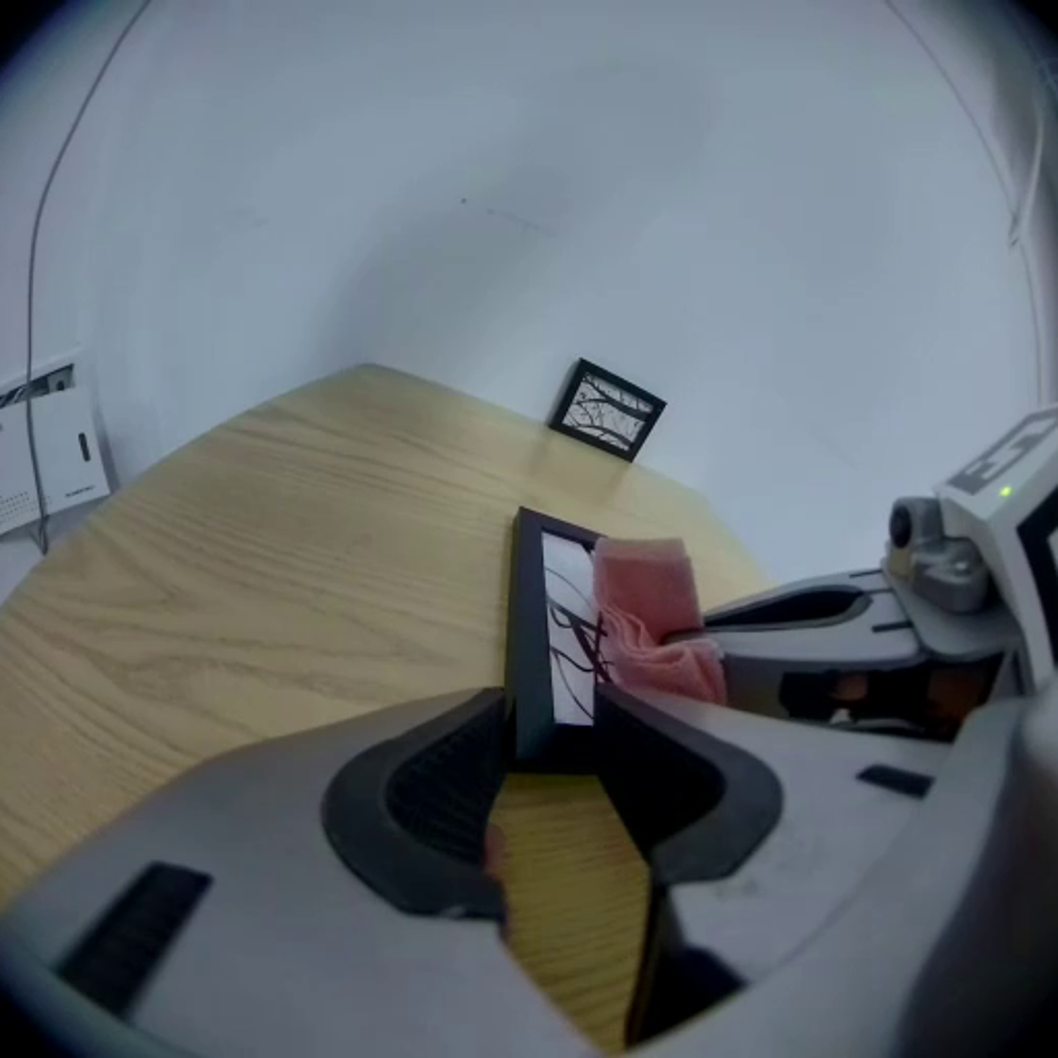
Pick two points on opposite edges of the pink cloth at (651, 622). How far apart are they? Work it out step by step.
Real size ≈ 4.4 cm
Endpoints: (607, 629), (701, 615)
Size in pixels = √((701 - 607)² + (629 - 615)²) = 95 px
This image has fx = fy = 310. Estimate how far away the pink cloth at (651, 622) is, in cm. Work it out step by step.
Depth = focal length × real size / size in pixels = 310 × 4.4 / 95 = 14.4 cm
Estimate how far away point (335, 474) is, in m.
0.17
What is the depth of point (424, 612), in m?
0.13
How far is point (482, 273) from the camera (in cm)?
33.2
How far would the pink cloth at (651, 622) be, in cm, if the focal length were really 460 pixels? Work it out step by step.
Depth = focal length × real size / size in pixels = 460 × 4.4 / 95 = 21.3 cm
